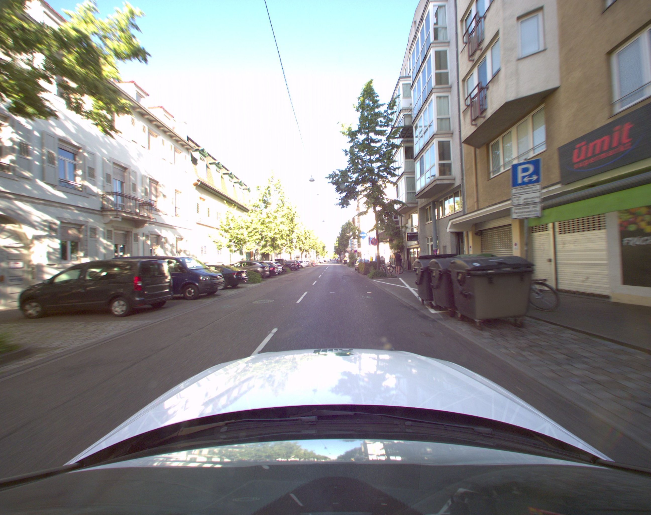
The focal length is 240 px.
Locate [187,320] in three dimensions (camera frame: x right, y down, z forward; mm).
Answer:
(-3951, 1761, 6745)

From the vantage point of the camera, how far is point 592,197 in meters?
4.76

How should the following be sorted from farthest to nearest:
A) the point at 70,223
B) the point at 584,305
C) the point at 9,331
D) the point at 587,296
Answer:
the point at 70,223 > the point at 587,296 > the point at 584,305 > the point at 9,331

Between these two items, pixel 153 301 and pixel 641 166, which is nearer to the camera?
pixel 641 166

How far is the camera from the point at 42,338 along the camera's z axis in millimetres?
5472

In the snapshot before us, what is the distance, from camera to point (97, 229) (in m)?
12.6

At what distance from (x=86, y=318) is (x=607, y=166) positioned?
14076 millimetres

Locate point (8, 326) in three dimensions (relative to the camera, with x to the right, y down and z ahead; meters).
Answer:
(-5.90, 1.27, 4.47)

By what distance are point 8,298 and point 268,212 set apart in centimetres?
2072

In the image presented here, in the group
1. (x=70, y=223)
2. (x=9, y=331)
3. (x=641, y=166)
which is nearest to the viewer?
(x=9, y=331)

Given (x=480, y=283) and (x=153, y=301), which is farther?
(x=153, y=301)

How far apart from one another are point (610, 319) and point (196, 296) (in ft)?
41.3

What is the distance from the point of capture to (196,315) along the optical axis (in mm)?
7281

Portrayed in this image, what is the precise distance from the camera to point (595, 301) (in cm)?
663

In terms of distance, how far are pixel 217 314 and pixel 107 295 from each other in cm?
355

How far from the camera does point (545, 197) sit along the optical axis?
726 cm

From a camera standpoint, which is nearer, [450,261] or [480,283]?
[480,283]

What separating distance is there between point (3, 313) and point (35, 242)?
3.16 metres

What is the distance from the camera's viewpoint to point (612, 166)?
5.26 meters

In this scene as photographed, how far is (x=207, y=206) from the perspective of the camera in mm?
24027

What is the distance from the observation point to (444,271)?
588 cm

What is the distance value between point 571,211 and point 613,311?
2492 millimetres

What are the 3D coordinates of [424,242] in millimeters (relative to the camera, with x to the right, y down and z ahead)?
(7898, -1111, 20345)
